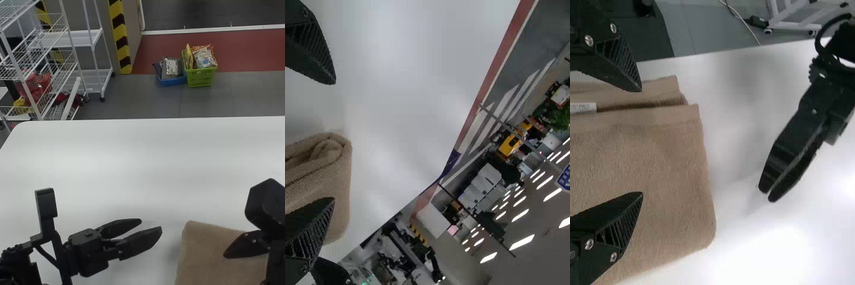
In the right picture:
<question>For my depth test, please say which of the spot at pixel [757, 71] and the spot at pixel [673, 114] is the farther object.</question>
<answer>That would be the spot at pixel [757, 71].</answer>
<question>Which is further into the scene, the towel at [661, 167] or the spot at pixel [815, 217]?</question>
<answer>The spot at pixel [815, 217], it's more distant.</answer>
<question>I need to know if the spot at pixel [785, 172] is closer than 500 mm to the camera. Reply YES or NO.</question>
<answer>YES</answer>
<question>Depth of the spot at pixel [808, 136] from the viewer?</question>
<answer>Around 215 mm.</answer>
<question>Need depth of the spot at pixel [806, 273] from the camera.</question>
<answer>About 399 mm.</answer>
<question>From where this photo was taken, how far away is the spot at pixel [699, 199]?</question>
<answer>Depth: 278 mm.</answer>
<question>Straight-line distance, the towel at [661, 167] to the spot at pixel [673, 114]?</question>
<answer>My estimate is 62 mm.</answer>
